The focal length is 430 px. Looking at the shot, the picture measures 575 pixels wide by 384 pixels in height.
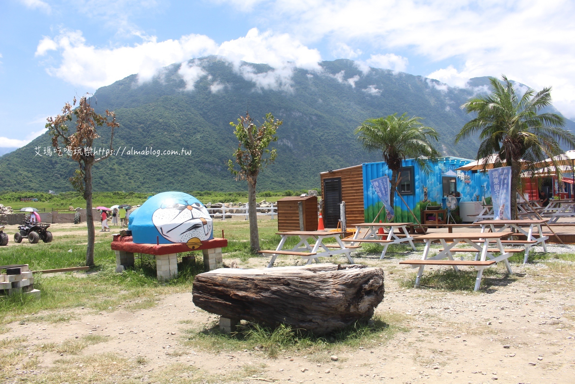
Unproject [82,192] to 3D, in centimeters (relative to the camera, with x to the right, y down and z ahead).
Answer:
(-477, 2, 1001)

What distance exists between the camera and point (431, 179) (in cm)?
1717

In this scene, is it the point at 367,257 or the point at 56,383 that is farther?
the point at 367,257

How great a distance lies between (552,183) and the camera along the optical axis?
2584 cm

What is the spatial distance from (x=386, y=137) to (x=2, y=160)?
86476 millimetres

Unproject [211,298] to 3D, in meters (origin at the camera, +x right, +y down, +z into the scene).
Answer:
(-0.88, 1.24, 5.01)

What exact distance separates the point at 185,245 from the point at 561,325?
20.0 feet

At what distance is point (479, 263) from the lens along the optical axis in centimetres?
643

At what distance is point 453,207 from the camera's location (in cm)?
1753

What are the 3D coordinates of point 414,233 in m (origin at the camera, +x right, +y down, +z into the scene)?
(4.30, 1.42, 14.56)

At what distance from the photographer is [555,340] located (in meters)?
4.24

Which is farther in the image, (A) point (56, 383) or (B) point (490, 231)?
(B) point (490, 231)

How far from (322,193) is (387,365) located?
1663 cm

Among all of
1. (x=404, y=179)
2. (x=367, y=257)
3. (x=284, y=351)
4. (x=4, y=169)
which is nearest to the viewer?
(x=284, y=351)

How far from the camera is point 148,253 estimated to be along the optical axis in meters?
8.21

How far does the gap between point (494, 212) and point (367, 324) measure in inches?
289

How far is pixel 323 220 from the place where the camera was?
20.0 metres

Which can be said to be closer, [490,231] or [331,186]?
[490,231]

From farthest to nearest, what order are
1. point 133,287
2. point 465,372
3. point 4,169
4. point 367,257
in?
point 4,169, point 367,257, point 133,287, point 465,372

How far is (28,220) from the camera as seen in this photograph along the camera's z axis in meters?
18.6

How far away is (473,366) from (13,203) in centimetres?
5903

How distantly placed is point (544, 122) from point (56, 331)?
12.3 metres

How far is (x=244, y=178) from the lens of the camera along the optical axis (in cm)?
1188
